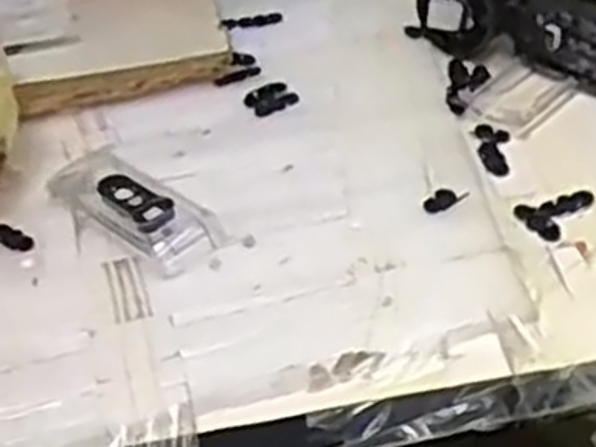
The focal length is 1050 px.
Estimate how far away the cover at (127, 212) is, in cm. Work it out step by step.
Edges: (72, 162), (204, 258)
Actual size: about 8.7 cm
Size in pixels = sqrt((204 - 72)^2 + (258 - 162)^2) = 163 px
Depth = focal length * actual size / size in pixels = 1050 * 8.7 / 163 = 56.0 cm
